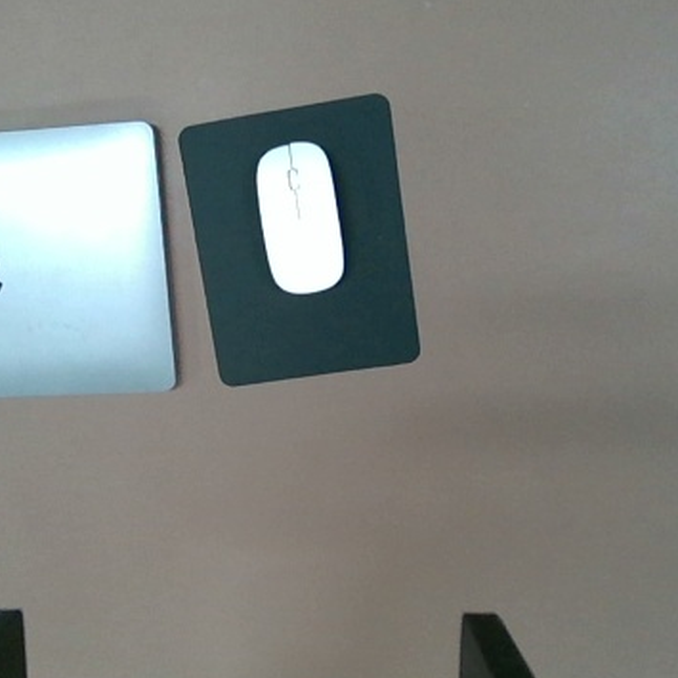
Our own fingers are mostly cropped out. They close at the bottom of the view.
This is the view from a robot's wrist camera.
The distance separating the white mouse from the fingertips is 44.1cm.
